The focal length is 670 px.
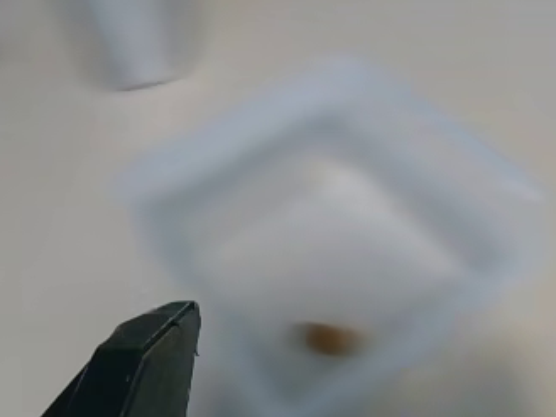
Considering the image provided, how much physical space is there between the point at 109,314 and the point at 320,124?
0.122 meters

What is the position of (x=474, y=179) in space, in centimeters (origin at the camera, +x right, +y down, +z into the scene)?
(7.8, -1.1, 26.2)

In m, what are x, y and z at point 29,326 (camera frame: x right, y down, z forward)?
(-0.094, 0.045, 0.256)

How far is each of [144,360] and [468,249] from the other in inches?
6.41

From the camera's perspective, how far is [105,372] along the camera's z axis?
0.329 feet

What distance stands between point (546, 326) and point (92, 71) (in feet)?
0.929

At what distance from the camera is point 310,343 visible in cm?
22.3

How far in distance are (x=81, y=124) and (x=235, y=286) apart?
14.9 centimetres

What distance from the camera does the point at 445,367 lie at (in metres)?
0.208

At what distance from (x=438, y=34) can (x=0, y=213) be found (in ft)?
0.739

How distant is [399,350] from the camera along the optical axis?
0.215 metres

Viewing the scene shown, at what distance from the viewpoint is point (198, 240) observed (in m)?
0.270

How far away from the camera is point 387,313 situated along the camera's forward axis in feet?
0.739

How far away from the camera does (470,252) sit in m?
0.238

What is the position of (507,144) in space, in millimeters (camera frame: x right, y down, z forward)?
(95, -27, 274)

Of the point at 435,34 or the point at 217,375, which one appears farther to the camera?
the point at 435,34

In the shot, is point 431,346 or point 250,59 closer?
point 431,346

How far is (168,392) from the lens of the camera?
11.1 cm

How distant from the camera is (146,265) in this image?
0.266m

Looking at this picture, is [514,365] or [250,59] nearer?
[514,365]
